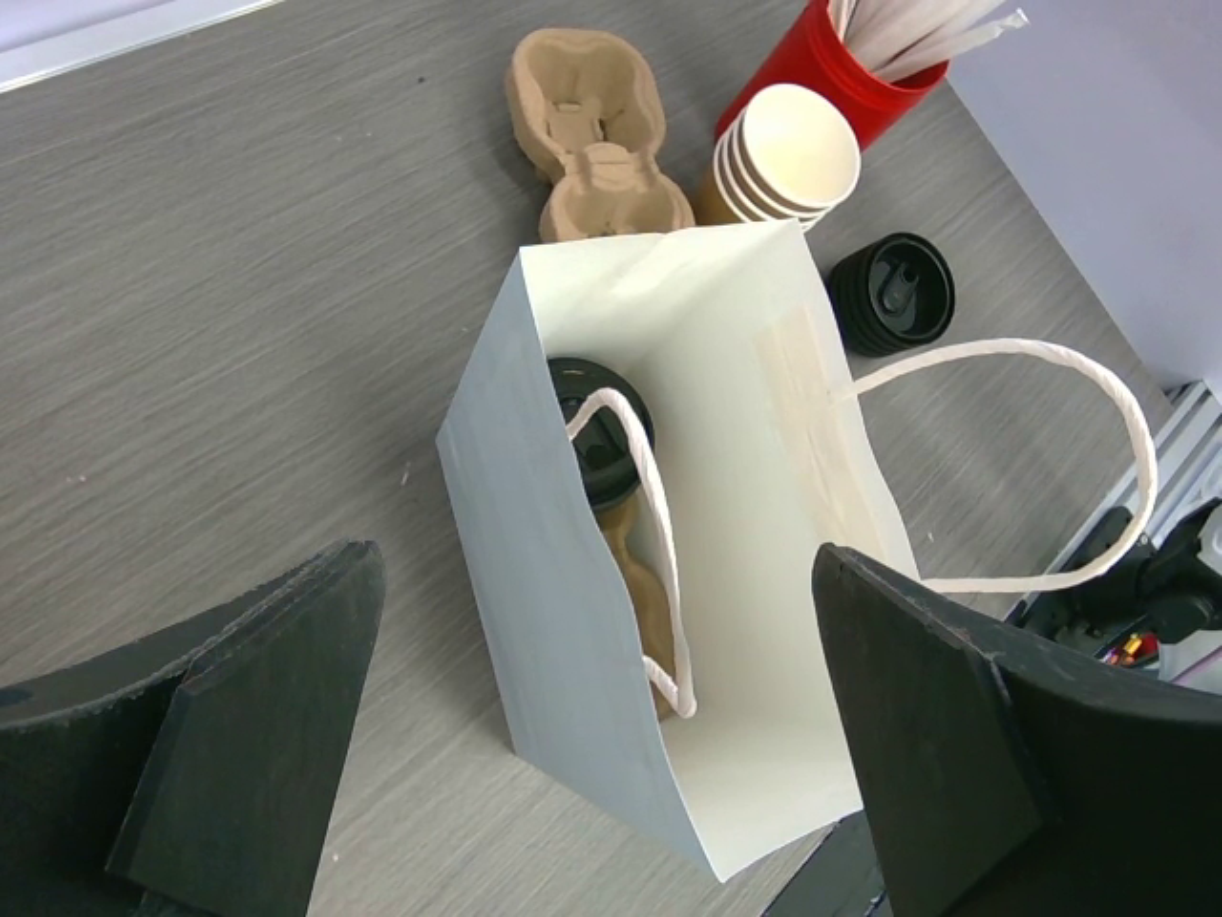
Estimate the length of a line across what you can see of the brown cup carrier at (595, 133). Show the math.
Actual size ≈ 10.5 cm
Edge pixels: (525, 152), (663, 115)
Size in pixels = √((663 - 525)² + (152 - 115)²) = 143 px
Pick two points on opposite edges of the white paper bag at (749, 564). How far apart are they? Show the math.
Actual size ≈ 19.2 cm
Edge pixels: (630, 823), (845, 358)
Size in pixels = √((845 - 630)² + (823 - 358)²) = 512 px
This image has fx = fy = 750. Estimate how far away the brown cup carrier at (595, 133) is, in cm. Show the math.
Depth = focal length × actual size / size in pixels = 750 × 10.5 / 143 = 55.1 cm
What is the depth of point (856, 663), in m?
0.12
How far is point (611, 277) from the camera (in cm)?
29.8
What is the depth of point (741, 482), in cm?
36.0
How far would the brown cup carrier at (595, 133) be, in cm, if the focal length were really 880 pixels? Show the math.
Depth = focal length × actual size / size in pixels = 880 × 10.5 / 143 = 64.6 cm
